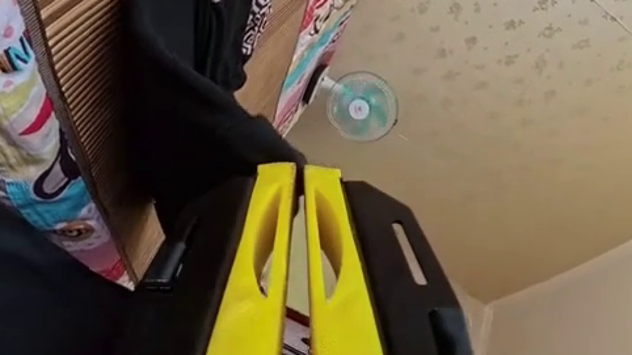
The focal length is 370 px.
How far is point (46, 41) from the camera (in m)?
0.237
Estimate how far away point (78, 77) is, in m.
0.300
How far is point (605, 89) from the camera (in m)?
1.523
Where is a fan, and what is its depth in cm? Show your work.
Position in the image: (358, 106)
Edge pixels: (327, 111), (396, 103)
Apparent size = sqrt((396 - 327)**2 + (111 - 103)**2) = 69 px
True size ~ 35.1 cm
Depth = focal length * true size / apparent size = 370 * 35.1 / 69 = 188.2 cm
